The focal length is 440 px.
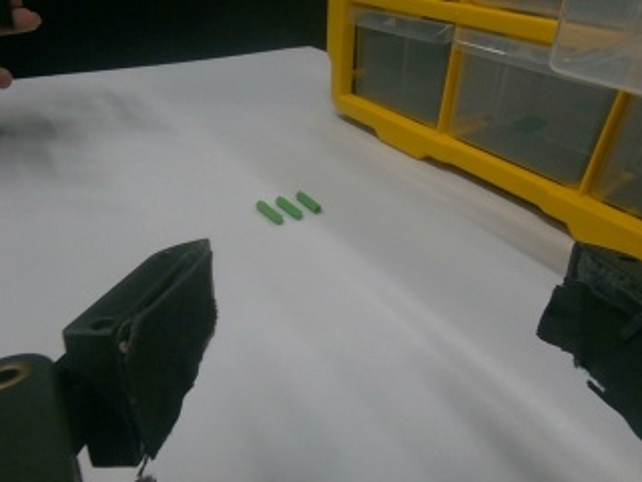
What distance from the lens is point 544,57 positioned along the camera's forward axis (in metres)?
0.255

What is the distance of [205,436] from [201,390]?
0.022 metres

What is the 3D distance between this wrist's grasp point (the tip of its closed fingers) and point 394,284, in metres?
0.132

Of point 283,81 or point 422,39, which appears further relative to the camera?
point 283,81

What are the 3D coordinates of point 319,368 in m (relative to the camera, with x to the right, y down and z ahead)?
(0.000, 0.057, 0.195)

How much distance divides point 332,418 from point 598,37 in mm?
176

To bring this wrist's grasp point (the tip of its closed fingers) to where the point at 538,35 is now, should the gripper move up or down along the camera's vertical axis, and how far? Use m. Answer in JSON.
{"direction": "up", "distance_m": 0.132}

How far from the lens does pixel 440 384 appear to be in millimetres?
187

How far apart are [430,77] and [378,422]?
27.6 cm

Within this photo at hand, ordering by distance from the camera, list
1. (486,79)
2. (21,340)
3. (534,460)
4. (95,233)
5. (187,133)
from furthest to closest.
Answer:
(187,133)
(486,79)
(95,233)
(21,340)
(534,460)

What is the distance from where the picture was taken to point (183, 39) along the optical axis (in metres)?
0.601

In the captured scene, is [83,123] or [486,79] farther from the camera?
[83,123]

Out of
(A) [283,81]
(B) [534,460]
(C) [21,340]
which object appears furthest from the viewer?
(A) [283,81]

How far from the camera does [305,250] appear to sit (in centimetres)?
26.5

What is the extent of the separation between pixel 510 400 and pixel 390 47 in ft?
0.992

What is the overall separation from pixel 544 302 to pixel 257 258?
162 millimetres

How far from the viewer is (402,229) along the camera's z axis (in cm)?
28.3

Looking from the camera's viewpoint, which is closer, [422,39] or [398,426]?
[398,426]

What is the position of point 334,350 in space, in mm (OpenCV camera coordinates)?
(6, 51, 202)

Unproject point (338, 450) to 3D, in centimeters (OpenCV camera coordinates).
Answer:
(0.7, 7.9, 16.4)

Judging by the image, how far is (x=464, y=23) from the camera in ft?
0.974

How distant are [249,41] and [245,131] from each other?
30.7 cm

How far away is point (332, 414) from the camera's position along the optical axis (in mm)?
176

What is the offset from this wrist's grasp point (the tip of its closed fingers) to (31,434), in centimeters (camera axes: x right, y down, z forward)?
(-4.3, 1.3, -6.7)

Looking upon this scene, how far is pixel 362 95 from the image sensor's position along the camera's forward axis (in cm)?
42.1

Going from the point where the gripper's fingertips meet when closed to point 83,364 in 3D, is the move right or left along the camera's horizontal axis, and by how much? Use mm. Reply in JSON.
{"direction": "left", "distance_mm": 43}

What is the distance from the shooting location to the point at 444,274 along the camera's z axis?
9.70 inches
